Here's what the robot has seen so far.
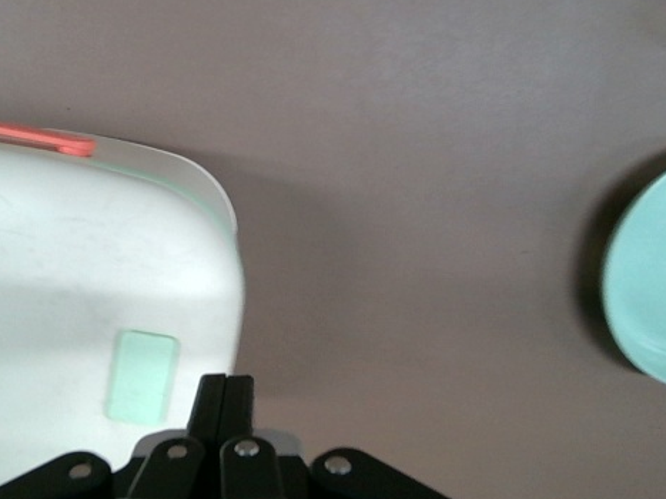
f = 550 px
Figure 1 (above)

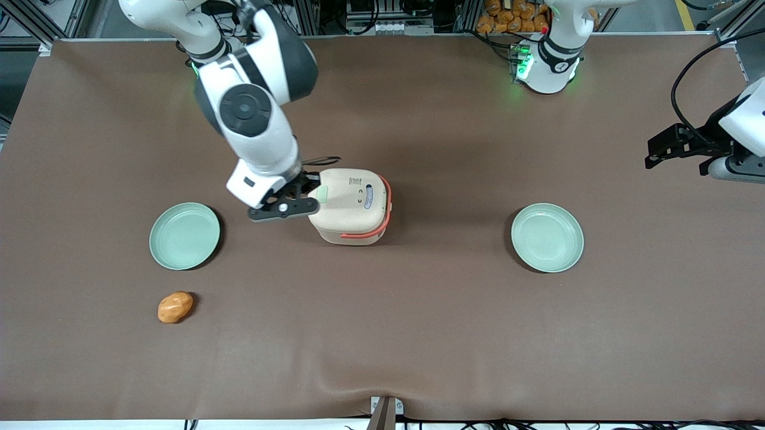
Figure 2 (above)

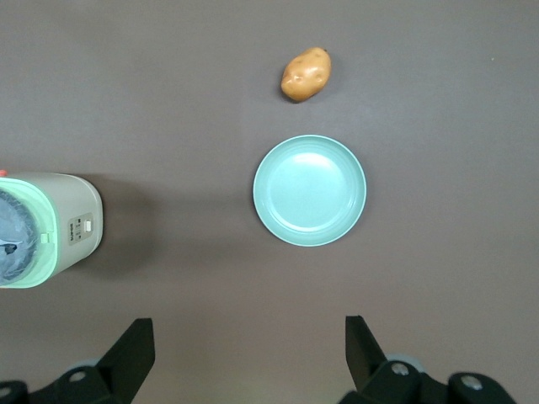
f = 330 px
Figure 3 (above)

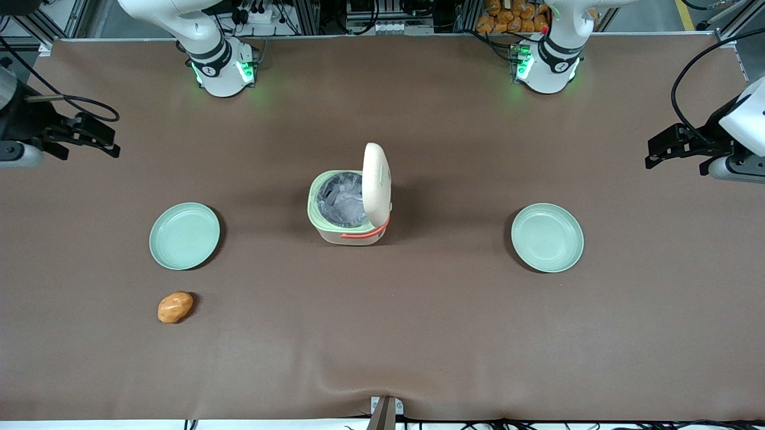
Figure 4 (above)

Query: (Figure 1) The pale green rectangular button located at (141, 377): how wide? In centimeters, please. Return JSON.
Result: {"estimate_cm": 2.6}
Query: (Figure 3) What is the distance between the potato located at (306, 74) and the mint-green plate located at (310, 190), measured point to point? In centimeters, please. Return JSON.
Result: {"estimate_cm": 19.8}
